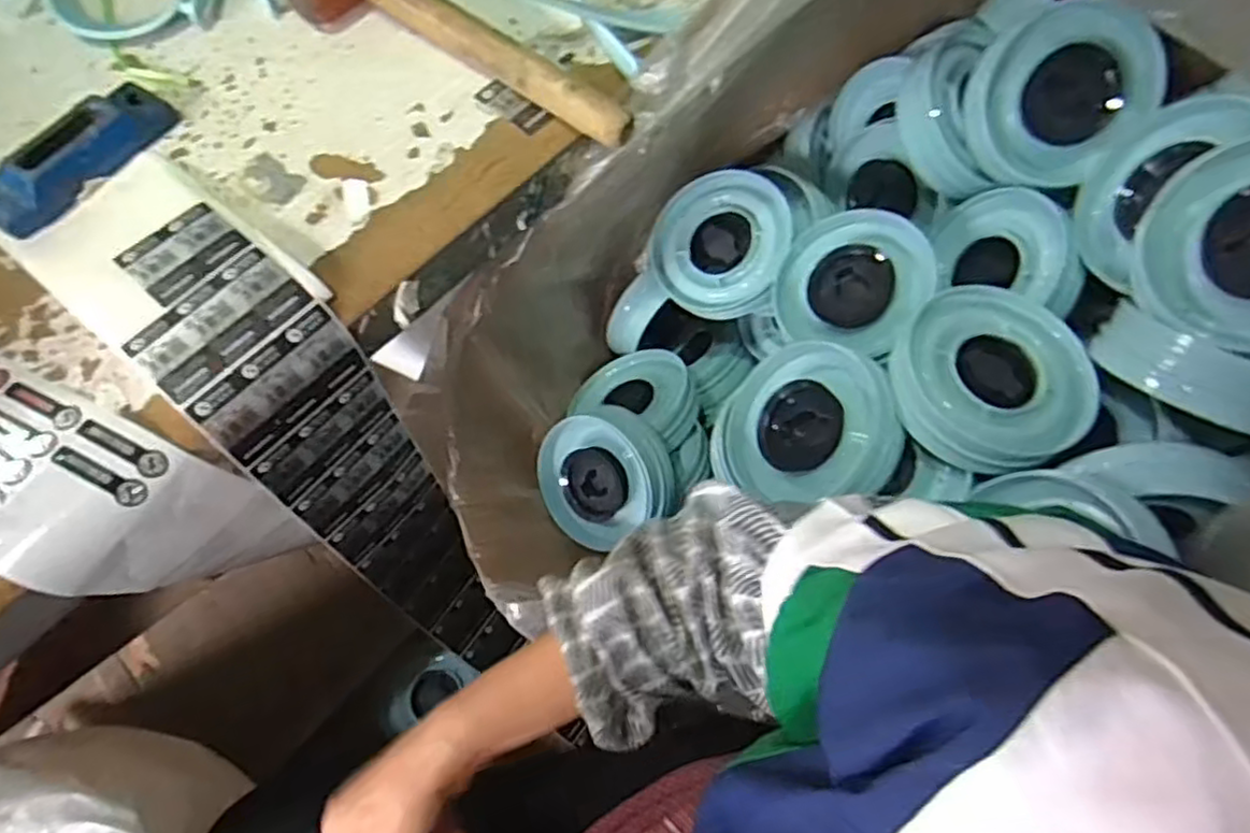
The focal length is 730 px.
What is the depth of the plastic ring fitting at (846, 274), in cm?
61.7
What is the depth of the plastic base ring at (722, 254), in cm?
69.7
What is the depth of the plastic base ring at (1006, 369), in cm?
50.7
